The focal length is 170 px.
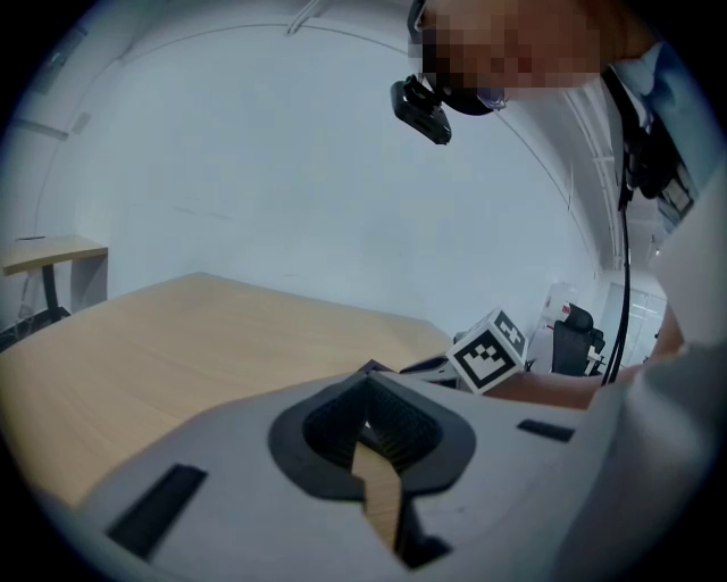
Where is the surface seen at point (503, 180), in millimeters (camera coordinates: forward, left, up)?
(613, -672, 532)

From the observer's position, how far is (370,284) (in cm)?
65.2

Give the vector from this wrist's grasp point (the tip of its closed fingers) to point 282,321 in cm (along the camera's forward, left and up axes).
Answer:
(36.0, 25.2, -3.9)

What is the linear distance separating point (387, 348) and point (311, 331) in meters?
0.24

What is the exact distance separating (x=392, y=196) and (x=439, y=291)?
0.44 meters

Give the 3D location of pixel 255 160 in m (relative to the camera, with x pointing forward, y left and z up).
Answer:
(0.438, 0.371, 0.434)

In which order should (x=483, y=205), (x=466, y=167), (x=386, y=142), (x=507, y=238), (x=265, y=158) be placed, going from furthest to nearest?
(x=507, y=238) > (x=483, y=205) > (x=466, y=167) > (x=386, y=142) > (x=265, y=158)

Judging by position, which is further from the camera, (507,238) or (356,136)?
(507,238)

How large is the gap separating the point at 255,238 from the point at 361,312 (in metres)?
0.47

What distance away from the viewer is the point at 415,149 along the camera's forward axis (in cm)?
52.1

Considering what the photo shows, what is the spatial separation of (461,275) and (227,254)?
37.68 inches

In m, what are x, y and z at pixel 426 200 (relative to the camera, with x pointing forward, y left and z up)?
(0.590, -0.233, 0.339)

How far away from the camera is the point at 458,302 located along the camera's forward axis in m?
0.76

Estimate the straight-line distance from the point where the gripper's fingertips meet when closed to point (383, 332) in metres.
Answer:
0.49

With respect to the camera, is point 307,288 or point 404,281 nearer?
point 307,288

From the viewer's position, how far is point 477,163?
0.57 metres

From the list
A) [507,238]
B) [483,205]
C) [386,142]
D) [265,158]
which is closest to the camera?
[265,158]

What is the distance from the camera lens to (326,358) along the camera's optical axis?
1.364 ft

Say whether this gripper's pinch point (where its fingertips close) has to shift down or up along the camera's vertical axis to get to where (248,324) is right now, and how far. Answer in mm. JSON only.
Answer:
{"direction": "down", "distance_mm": 42}

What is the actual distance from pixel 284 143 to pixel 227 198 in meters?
0.27

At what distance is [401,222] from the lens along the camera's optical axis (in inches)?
23.62

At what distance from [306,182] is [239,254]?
1.119 ft

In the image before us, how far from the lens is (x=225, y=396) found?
24.4 centimetres

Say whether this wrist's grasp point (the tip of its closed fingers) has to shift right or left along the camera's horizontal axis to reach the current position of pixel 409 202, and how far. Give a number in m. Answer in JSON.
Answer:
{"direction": "right", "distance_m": 0.154}

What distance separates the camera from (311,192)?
1.684ft

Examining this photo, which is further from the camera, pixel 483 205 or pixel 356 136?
pixel 483 205

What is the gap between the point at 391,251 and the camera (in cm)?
62.8
